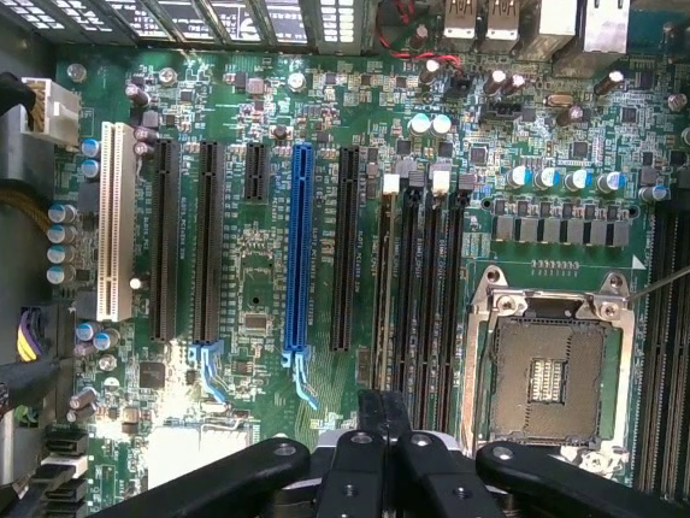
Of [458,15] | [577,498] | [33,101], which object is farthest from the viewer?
[458,15]

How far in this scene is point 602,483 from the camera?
9.0 centimetres

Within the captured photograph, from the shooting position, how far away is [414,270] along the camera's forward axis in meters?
0.212

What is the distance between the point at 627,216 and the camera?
0.213m

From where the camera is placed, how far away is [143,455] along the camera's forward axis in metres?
0.216

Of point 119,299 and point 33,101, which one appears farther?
point 119,299

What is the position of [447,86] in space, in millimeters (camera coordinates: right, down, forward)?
(44, -74, 205)

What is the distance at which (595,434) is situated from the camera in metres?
0.215

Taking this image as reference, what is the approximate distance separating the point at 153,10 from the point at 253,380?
0.519 feet

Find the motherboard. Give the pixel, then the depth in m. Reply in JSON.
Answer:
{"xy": [258, 292], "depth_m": 0.215}

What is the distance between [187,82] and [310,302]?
113 millimetres

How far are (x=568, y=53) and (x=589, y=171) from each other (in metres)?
0.051

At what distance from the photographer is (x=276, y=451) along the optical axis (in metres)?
0.101

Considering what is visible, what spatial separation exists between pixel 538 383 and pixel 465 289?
2.15 inches

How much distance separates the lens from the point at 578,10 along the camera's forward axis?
0.186 meters

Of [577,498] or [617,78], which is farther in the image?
[617,78]

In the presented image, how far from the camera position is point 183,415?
0.709 feet

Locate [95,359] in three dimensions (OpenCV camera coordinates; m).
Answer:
(-0.115, 0.047, 0.215)
